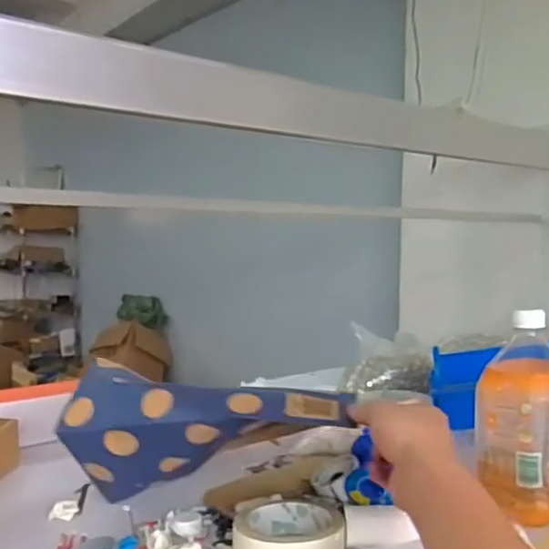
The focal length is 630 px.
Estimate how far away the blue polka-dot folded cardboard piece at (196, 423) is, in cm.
58.9
